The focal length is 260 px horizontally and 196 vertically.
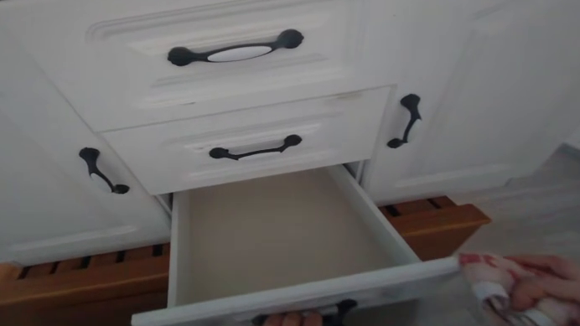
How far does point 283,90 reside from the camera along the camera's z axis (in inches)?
11.84

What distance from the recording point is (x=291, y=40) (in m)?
0.232

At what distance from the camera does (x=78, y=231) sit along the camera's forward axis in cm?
49.9

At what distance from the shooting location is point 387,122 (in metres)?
0.443

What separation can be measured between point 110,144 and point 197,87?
0.174 metres

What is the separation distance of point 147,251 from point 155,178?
39.0 cm

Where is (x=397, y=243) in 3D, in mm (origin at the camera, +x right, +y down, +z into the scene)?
(157, 155, 515)

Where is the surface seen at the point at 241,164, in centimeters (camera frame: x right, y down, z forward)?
(-7.8, 0.4, 43.8)

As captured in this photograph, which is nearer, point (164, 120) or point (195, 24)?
point (195, 24)

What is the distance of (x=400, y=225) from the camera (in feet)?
2.367

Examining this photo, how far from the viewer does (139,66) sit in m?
0.217

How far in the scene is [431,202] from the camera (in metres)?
0.809

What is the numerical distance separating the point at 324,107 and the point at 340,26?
0.478 feet

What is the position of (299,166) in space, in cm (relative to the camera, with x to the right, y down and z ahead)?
(1.4, 0.6, 49.0)

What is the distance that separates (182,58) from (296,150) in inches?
10.58

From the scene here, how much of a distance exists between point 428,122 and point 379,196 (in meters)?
0.282

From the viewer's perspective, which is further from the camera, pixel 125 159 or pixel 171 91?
pixel 125 159

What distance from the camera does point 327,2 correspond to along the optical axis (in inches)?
8.40

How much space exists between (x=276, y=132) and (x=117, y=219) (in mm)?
380

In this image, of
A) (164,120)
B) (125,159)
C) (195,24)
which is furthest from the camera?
(125,159)

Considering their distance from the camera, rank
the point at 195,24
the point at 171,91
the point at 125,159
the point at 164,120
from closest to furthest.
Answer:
the point at 195,24, the point at 171,91, the point at 164,120, the point at 125,159

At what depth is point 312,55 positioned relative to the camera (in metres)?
0.264

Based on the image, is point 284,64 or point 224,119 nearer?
point 284,64
